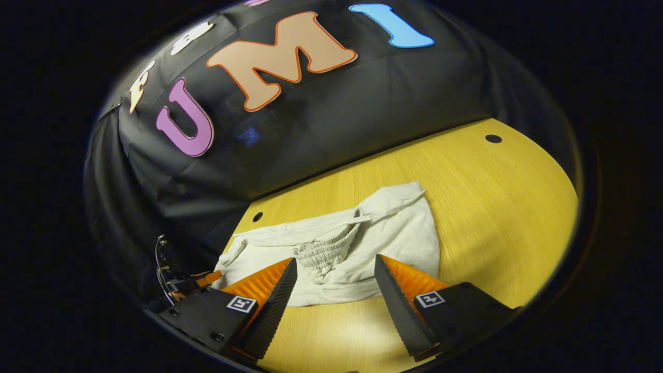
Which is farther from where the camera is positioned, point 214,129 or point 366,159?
point 366,159

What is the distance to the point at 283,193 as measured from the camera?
0.632m

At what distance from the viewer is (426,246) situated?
19.0cm

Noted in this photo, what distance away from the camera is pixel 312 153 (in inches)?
19.52

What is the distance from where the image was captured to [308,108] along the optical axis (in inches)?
16.23

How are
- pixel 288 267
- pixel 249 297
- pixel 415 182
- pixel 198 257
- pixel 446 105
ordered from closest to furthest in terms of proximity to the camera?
pixel 249 297 → pixel 288 267 → pixel 415 182 → pixel 446 105 → pixel 198 257

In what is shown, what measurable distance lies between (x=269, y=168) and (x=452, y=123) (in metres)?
0.634

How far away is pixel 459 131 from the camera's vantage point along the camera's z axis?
404 mm

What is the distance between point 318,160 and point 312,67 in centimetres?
32.8

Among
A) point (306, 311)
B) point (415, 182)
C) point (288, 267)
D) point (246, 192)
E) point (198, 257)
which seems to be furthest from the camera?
point (198, 257)

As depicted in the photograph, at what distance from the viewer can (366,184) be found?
44.2 centimetres

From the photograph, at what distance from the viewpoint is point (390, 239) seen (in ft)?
0.737

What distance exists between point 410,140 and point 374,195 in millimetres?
310

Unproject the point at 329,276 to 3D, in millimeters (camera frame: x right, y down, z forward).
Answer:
(-5, 151, 227)

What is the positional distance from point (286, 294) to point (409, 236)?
188mm

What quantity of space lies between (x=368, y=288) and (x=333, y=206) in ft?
0.874

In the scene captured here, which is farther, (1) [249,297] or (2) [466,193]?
(2) [466,193]

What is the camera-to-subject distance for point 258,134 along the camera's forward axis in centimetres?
43.1

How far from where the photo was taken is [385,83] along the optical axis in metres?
0.361

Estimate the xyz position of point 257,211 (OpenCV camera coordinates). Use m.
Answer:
(-0.297, 0.095, 0.617)

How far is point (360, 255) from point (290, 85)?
1.573 feet

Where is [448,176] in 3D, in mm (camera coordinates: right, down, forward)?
(261, -36, 310)

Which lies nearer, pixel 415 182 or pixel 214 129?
pixel 415 182
